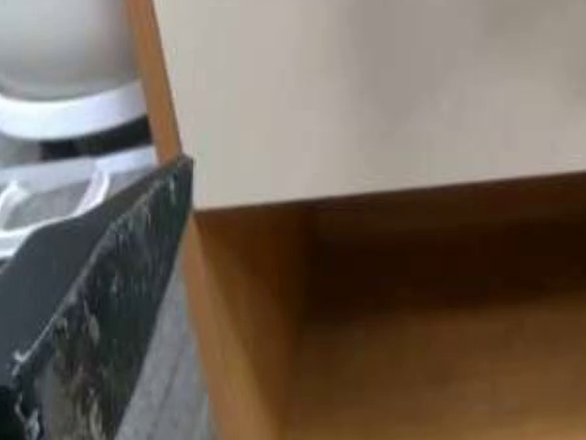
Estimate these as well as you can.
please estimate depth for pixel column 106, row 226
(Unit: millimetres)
That's 103 millimetres.
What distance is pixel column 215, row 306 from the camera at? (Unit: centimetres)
About 35.5 centimetres.
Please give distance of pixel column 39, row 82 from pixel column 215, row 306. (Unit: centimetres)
It comes to 75.0 centimetres.
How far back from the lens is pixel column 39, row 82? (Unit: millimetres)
I'd estimate 1001 millimetres.
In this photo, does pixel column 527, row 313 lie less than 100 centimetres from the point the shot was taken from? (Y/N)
Y
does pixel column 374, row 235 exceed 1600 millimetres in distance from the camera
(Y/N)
N
